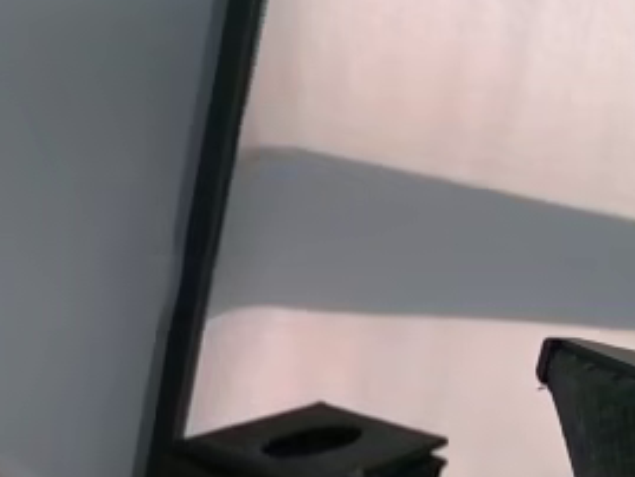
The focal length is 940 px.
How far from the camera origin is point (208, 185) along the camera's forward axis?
91.0 cm

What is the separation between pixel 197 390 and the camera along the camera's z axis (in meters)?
0.96

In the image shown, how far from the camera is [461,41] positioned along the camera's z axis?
1062 mm

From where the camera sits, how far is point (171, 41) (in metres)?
0.86

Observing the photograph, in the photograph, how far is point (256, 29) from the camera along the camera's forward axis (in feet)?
2.90

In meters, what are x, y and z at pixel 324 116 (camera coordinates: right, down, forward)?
(0.004, -0.121, 0.967)

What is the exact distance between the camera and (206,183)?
91.2cm

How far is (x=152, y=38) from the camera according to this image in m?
0.84

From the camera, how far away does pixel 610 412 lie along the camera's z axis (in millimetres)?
96

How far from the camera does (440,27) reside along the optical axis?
1037 millimetres
